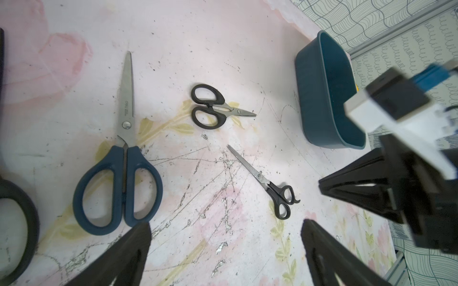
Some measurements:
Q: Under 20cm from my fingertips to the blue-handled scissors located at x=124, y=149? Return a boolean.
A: true
